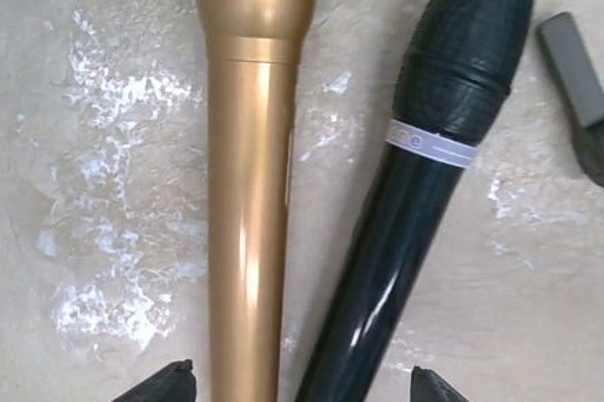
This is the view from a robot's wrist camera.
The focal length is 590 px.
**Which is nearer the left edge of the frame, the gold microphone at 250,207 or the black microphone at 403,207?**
the gold microphone

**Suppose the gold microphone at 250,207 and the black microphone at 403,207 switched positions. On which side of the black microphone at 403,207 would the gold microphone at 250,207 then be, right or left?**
right

